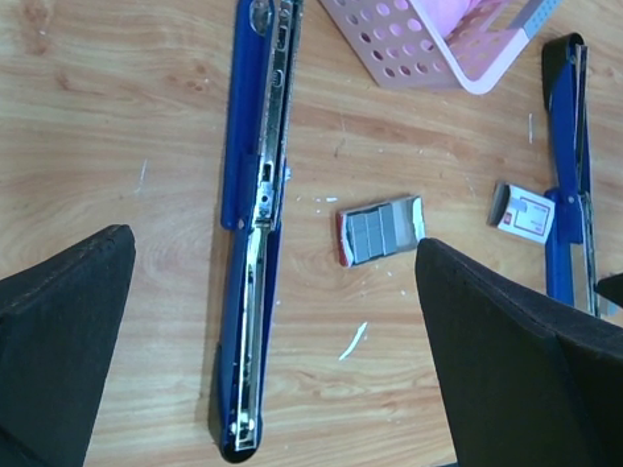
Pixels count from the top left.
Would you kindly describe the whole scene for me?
Two long blue and metal objects that look like opened staplers lie on a wood-grain surface, one near the middle and one at the right. Between them are a small grey item with a red edge and a small box with a pale label, and a pink basket with holes sits at the top. Small white marks or scraps are scattered about, and dark gripper jaws reach in from both sides.
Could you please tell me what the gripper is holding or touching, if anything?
The gripper's dark jaws are apart and don't appear to be holding anything.
will need to grip the small red-edged tray at (x=380, y=230), how wide is it
Maybe 4.0cm.
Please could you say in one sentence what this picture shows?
The picture shows two blue stapler-like objects, a couple of small box-like items and a pink basket on a wood-grain surface, seen between a gripper's dark jaws.
